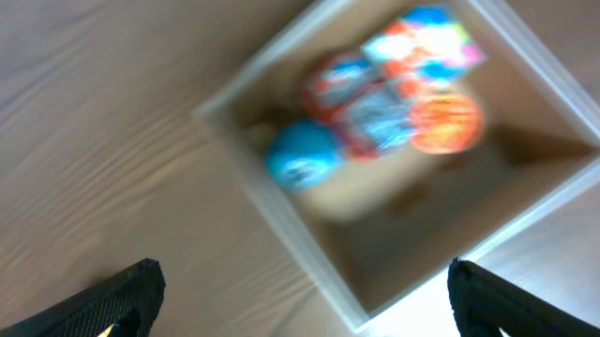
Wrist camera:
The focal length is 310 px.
How far left or right of the fingertips is the orange disc near (446, 116)? Measure in cm. Tell me briefly. -> About 11.3 centimeters right, I think.
Is the orange disc near (446, 116) higher or lower than the gripper's aim point in the wrist camera, and by what distance? Measure in cm. Tell me briefly. -> 0.4 centimeters up relative to the gripper axis.
